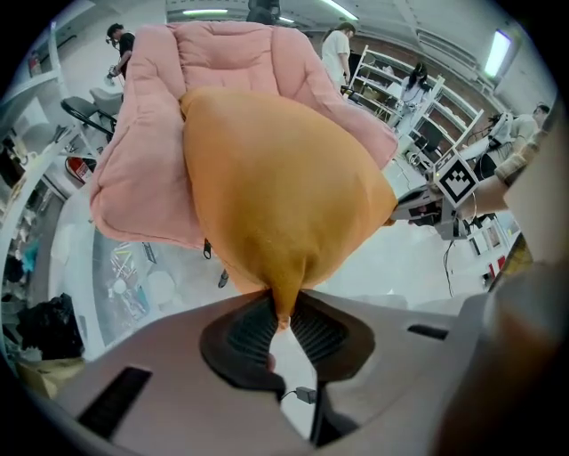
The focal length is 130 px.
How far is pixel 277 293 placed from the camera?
0.299 ft

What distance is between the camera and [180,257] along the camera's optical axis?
0.54m

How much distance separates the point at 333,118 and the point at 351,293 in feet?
2.54

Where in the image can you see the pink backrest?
[226,53]

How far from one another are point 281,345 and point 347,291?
0.41 meters

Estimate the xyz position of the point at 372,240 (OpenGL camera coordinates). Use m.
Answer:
(0.622, -0.106, -0.822)

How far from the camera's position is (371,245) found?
0.80m

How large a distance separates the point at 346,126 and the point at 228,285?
724 mm

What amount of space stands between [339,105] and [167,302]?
99.4cm

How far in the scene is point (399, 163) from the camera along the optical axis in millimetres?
1874

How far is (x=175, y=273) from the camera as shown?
0.50 metres

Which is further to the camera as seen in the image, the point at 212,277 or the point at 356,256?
the point at 356,256

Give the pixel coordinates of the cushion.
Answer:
[276, 196]

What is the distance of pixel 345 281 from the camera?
0.65 metres

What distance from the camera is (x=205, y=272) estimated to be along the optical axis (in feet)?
1.78

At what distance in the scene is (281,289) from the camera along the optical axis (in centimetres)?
9.1

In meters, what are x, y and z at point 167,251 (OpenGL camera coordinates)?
(-0.562, -0.127, -0.533)
